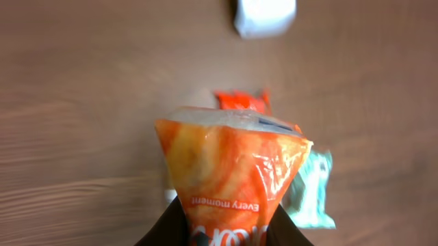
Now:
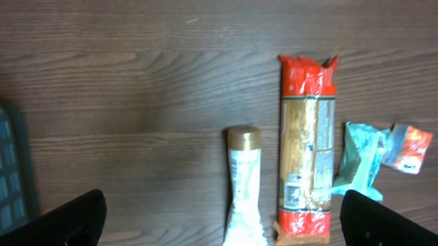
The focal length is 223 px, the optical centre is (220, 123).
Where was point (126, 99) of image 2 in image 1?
[62, 147]
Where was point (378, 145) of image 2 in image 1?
[321, 169]
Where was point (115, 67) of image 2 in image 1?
[49, 116]
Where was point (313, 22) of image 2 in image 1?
[244, 61]
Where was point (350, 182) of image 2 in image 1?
[299, 210]
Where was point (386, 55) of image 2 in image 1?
[315, 86]
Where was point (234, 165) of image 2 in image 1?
hidden
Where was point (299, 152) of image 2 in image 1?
hidden
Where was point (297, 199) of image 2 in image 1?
hidden
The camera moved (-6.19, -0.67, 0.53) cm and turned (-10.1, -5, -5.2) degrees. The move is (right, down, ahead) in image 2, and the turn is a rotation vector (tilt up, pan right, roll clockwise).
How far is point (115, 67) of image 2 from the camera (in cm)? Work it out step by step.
In image 1: (49, 116)
Lens distortion: small
Corrected for the turn = (49, 116) rotated by (10.1, 5, 5.2) degrees = (77, 63)
Shift in x = 77 - 115 = -38 px
Pixels from centre = 77 - 220 = -143 px
Depth = (focal length × move right - pixels from centre × move ahead) / shift = (223 × (-6.19) - (-143) × 0.53) / (-38) = (-1380.37 - (-75.79)) / (-38) = -1304.58 / (-38) = 34.3 cm
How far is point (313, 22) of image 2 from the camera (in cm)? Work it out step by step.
In image 1: (244, 61)
Lens distortion: small
Corrected for the turn = (244, 61) rotated by (10.1, 5, 5.2) degrees = (274, 18)
Shift in x = 274 - 313 = -39 px
Pixels from centre = 274 - 220 = 54 px
Depth = (focal length × move right - pixels from centre × move ahead) / shift = (223 × (-6.19) - 54 × 0.53) / (-39) = (-1380.37 - 28.62) / (-39) = -1408.99 / (-39) = 36.1 cm
